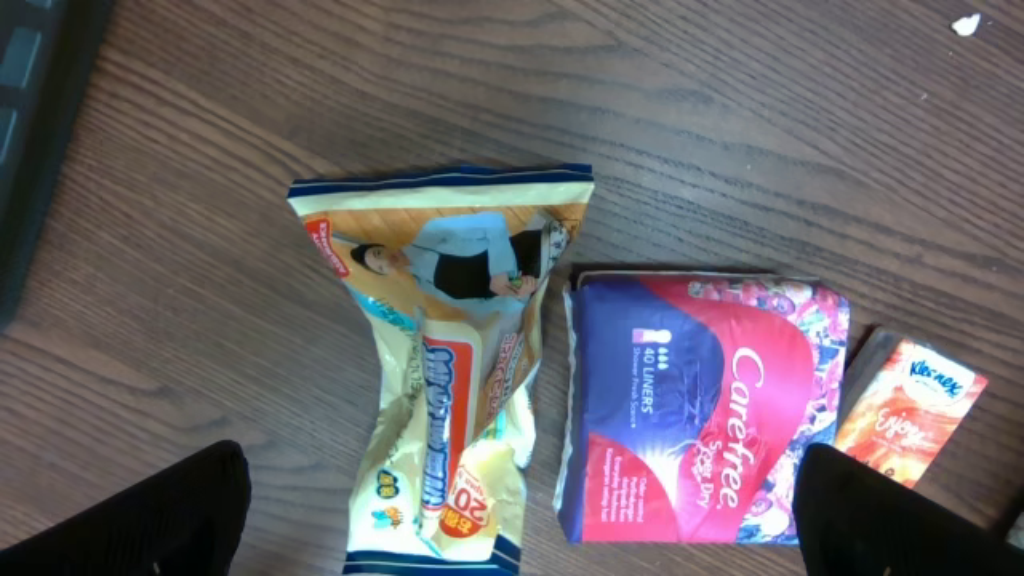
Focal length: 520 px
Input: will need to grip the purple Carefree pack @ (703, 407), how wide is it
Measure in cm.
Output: 11.9 centimeters.
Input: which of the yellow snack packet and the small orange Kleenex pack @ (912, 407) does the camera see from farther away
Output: The small orange Kleenex pack.
